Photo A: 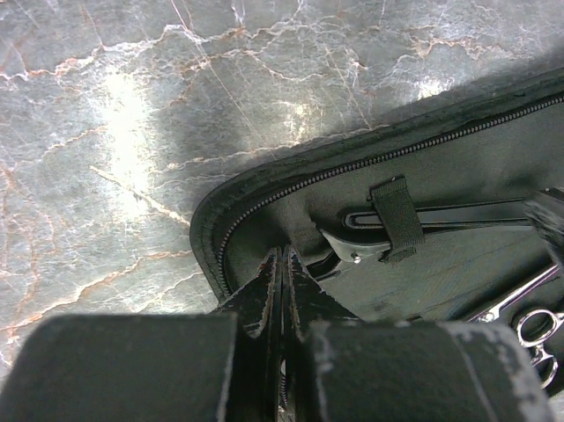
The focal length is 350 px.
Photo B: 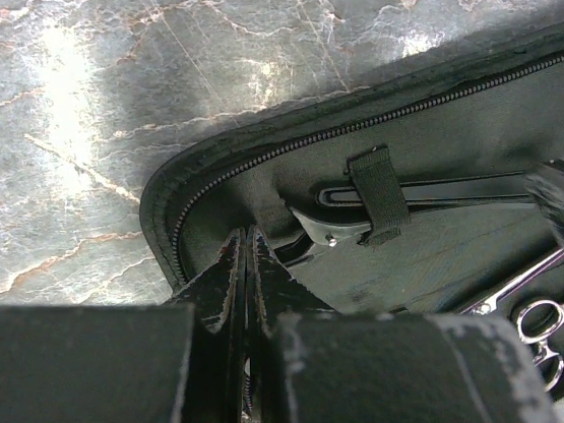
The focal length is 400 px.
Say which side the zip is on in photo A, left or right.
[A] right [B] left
[A] right
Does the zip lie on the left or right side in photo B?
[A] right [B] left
[A] right
